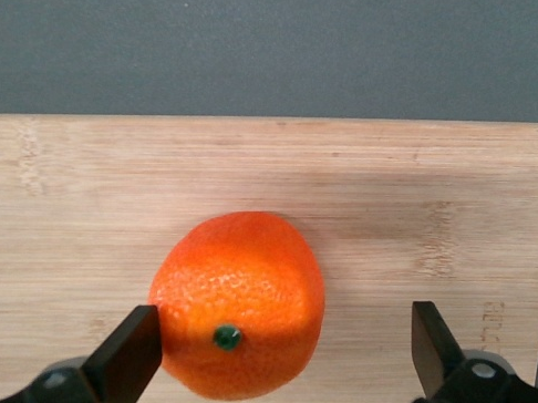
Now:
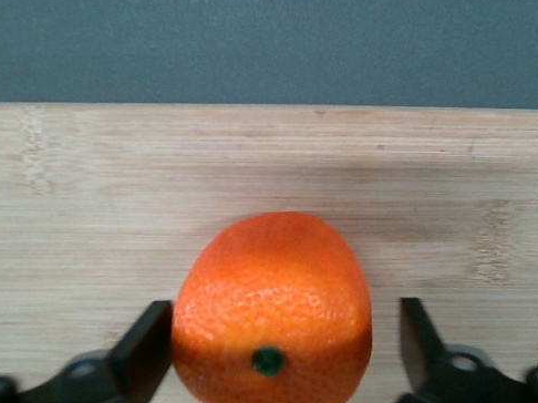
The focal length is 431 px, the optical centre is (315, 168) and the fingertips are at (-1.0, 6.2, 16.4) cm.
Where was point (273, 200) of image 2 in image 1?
[242, 201]
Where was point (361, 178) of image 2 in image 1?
[319, 182]
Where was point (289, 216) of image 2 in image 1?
[252, 214]
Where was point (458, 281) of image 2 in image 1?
[408, 274]
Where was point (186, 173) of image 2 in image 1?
[164, 177]
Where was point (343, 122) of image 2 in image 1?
[302, 132]
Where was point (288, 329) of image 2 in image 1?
[243, 309]
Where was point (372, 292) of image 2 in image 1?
[329, 283]
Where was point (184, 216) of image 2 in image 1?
[162, 215]
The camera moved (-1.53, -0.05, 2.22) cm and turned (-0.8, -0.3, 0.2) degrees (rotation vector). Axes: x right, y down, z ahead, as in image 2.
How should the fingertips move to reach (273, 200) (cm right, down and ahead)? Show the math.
Same point in image 1: (242, 201)
Lens distortion: small
Corrected for the turn = (242, 201) rotated by (0.8, 0.3, -0.2) degrees = (244, 195)
Shift in x = 244 − 273 = -29 px
Pixels from centre = 244 − 315 = -71 px
Depth = (focal length × move right − pixels from centre × move ahead) / shift = (431 × (-1.53) − (-71) × 2.22) / (-29) = (-659.43 − (-157.62)) / (-29) = -501.81 / (-29) = 17.3 cm
Right of the camera = (x − centre x) × depth / focal length = (273 − 315) × 17.3 / 431 = -1.7 cm
Down from the camera = (y − centre y) × depth / focal length = (200 − 168) × 17.3 / 431 = 1.3 cm
Offset = (right, down, depth) − fingertips = (-1.7, 1.3, 17.3) − (-1.0, 6.2, 16.4) = (-0.7, -4.9, 0.9) cm
Between the fingers? no
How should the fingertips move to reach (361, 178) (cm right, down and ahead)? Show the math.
Same point in image 1: (319, 182)
Lens distortion: small
Corrected for the turn = (319, 182) rotated by (0.8, 0.3, -0.2) degrees = (321, 176)
Shift in x = 321 − 361 = -40 px
Pixels from centre = 321 − 315 = 6 px
Depth = (focal length × move right − pixels from centre × move ahead) / shift = (431 × (-1.53) − 6 × 2.22) / (-40) = (-659.43 − 13.32) / (-40) = -672.75 / (-40) = 16.8 cm
Right of the camera = (x − centre x) × depth / focal length = (361 − 315) × 16.8 / 431 = 1.8 cm
Down from the camera = (y − centre y) × depth / focal length = (178 − 168) × 16.8 / 431 = 0.4 cm
Offset = (right, down, depth) − fingertips = (1.8, 0.4, 16.8) − (-1.0, 6.2, 16.4) = (2.8, -5.8, 0.4) cm
Between the fingers? no
